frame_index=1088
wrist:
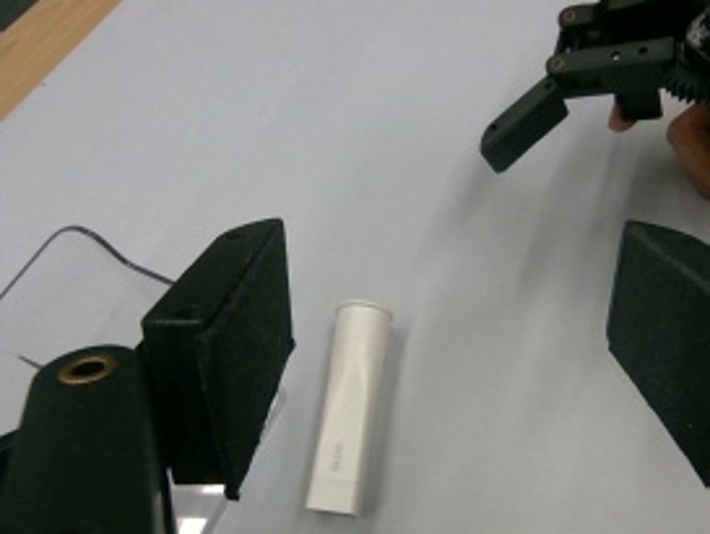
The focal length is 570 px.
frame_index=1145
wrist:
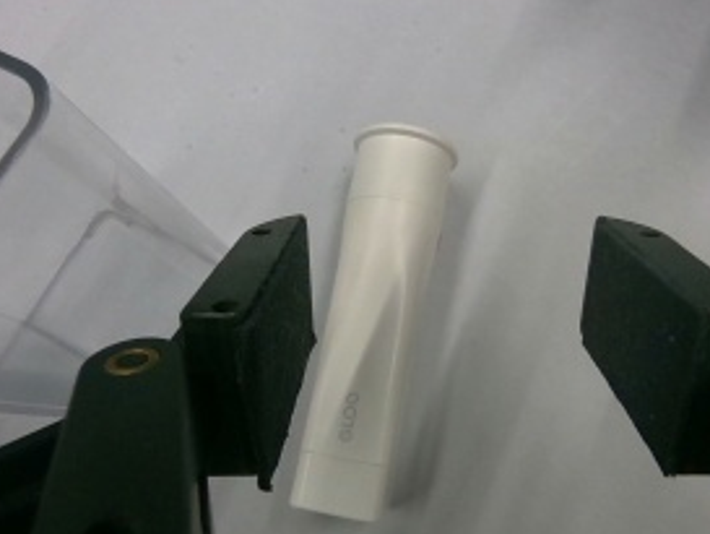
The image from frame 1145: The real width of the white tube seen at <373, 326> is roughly 1.9 cm.
